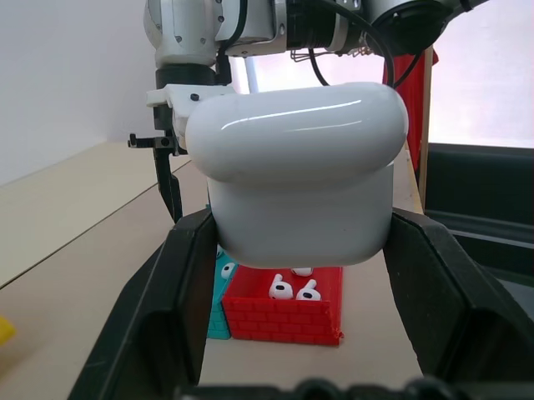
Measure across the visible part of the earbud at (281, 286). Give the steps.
Actual span ≈ 1.5 cm
Opposite edges: (270, 286), (291, 286)
Span in the image = 291 − 270 = 21 px
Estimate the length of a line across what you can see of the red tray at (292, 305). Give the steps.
Actual span ≈ 7.6 cm
Opposite edges: (223, 304), (340, 306)
Span in the image = √((340 − 223)² + (306 − 304)²) = 117 px
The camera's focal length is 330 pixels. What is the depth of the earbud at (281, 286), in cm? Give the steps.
Depth = focal length × actual span / span in the image = 330 × 1.5 / 21 = 23.6 cm
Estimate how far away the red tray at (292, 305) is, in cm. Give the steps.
Depth = focal length × actual span / span in the image = 330 × 7.6 / 117 = 21.4 cm
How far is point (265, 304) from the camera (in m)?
0.20
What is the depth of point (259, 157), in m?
0.07
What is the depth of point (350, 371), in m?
0.18
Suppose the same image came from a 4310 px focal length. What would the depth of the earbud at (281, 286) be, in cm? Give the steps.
Depth = focal length × actual span / span in the image = 4310 × 1.5 / 21 = 307.9 cm
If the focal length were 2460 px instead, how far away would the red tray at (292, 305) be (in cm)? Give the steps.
Depth = focal length × actual span / span in the image = 2460 × 7.6 / 117 = 159.8 cm
